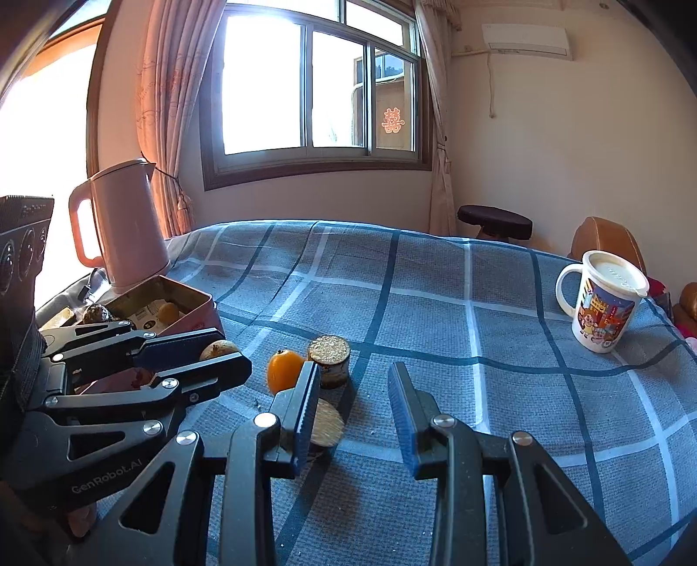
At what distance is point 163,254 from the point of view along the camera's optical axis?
0.40 m

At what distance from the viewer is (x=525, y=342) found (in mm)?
241

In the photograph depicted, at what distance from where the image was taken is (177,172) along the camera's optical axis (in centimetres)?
79.8

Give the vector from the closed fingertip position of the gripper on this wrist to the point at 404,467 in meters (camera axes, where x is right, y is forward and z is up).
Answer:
(0.032, 0.012, -0.068)

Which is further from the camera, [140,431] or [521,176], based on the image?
[521,176]

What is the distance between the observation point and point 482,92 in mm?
1602

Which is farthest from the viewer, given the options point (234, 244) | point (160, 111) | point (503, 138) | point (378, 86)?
point (503, 138)

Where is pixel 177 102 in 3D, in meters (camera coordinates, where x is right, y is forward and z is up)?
(-0.666, 0.643, 0.752)

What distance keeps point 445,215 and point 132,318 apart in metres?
2.31

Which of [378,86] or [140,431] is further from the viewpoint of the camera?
[378,86]

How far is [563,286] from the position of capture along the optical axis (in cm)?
26.5

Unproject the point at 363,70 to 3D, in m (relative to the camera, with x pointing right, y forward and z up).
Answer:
(0.085, 1.322, 1.566)

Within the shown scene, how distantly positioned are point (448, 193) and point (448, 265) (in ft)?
6.84

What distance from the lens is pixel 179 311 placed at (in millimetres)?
290

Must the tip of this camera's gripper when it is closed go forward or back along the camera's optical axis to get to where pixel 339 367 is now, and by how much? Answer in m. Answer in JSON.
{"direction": "forward", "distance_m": 0.067}

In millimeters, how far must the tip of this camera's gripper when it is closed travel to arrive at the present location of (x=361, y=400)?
75

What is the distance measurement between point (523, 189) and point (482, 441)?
2.40 meters

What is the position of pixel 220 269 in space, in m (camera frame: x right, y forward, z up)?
(-0.207, 0.385, 0.048)

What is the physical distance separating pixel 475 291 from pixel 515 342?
0.293ft

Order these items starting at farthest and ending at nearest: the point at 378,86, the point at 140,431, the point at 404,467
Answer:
the point at 378,86 > the point at 404,467 > the point at 140,431

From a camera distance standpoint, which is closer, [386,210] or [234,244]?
[234,244]

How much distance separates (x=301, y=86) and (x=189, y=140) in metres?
0.73

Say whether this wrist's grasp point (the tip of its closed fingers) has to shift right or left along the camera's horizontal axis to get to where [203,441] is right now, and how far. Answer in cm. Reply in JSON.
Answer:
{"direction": "left", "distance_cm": 4.9}

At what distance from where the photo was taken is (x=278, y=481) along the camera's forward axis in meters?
0.13

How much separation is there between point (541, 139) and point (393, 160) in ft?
4.21

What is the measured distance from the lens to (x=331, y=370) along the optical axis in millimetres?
195

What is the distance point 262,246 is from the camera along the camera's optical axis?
40.0cm
